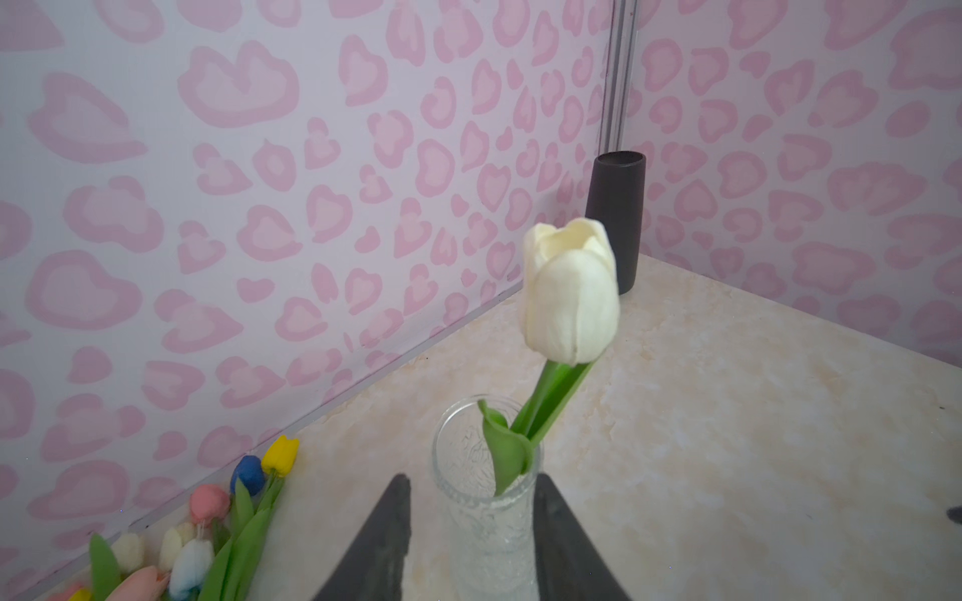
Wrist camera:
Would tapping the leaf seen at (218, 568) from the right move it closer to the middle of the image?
no
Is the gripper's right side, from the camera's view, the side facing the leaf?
no
